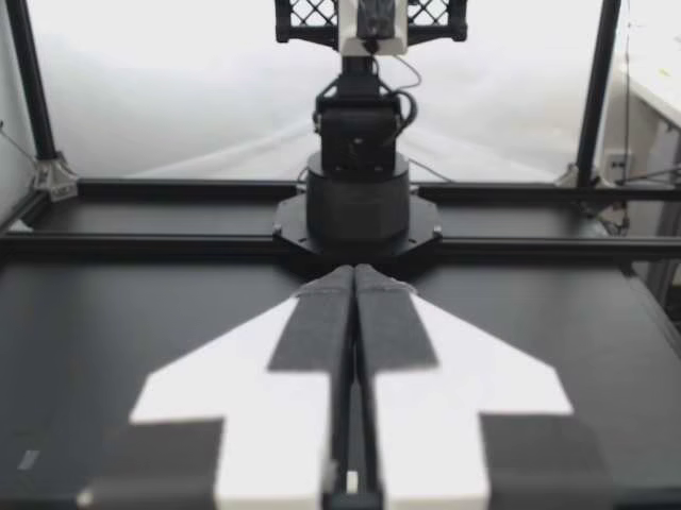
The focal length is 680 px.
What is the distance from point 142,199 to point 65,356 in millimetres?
348

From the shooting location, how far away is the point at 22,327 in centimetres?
66.1

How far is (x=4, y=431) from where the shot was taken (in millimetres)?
539

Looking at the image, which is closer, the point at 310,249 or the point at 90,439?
the point at 90,439

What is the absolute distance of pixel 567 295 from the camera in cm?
71.2

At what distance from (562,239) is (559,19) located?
1.111 feet

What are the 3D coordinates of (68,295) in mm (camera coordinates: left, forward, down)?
(308, 712, 47)

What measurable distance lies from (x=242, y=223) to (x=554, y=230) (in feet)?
1.289

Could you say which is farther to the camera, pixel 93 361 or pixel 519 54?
pixel 519 54

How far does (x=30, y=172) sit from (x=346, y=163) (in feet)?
1.530

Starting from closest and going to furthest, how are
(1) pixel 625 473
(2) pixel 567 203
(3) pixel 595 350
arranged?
(1) pixel 625 473 → (3) pixel 595 350 → (2) pixel 567 203

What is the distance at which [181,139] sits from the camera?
1017mm

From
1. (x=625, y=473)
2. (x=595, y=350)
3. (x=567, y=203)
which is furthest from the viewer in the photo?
(x=567, y=203)

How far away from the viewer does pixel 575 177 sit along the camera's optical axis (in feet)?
3.033

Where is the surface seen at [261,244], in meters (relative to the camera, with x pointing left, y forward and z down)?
(0.116, 0.788, -0.008)

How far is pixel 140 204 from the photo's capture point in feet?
2.992

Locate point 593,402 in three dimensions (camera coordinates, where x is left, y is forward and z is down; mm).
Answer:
(-194, 568, 127)

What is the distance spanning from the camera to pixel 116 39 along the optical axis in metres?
0.940

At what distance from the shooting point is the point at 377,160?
0.748 metres

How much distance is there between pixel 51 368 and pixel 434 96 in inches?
24.89

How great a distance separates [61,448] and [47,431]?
0.025m

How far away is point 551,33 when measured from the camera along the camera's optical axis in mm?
938

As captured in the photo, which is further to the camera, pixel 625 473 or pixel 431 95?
pixel 431 95
